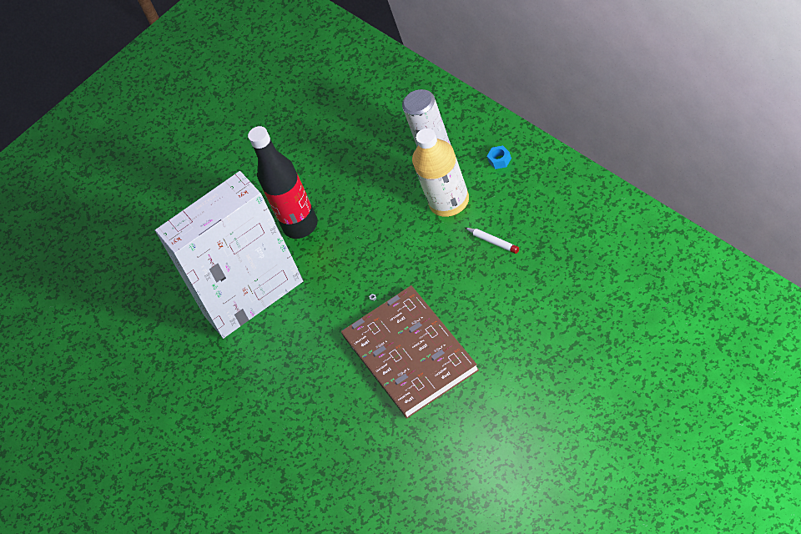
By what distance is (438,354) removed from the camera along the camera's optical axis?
109.81 inches

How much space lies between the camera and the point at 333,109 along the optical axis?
10.371 ft

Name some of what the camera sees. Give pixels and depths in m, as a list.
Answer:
- book (410, 351): 2.805 m

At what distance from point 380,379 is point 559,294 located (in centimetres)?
30.2

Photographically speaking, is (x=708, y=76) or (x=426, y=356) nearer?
(x=426, y=356)

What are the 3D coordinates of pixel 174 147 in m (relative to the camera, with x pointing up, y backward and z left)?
(0.206, -3.200, 0.389)

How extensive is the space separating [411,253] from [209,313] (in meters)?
0.333

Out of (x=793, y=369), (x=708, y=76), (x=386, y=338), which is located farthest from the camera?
(x=708, y=76)

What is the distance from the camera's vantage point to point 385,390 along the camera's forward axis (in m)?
2.777

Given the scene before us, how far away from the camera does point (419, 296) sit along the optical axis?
2.861m

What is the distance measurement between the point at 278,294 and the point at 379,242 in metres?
0.181

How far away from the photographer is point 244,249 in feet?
9.293

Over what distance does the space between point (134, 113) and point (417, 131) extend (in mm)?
586

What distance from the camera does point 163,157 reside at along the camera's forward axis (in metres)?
3.193

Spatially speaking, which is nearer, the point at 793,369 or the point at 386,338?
the point at 793,369

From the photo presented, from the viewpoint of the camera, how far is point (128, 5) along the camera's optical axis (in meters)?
4.726

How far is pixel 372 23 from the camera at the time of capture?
176.11 inches

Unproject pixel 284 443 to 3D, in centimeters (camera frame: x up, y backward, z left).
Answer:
(-26.4, -278.2, 17.4)
